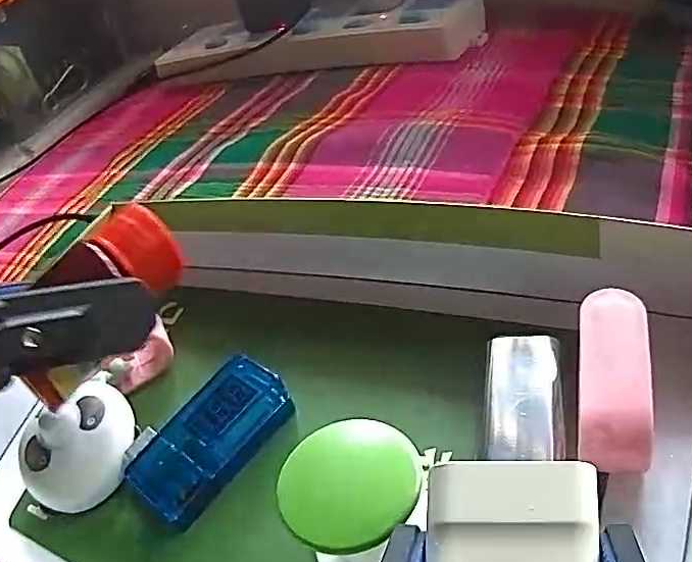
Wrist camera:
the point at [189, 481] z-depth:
168 millimetres
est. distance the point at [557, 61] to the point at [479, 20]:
81 millimetres
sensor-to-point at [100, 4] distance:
592 millimetres
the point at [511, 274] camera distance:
192 millimetres
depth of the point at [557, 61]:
351 millimetres
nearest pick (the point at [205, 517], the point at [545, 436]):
The point at [545, 436]
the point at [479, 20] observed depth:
406 millimetres
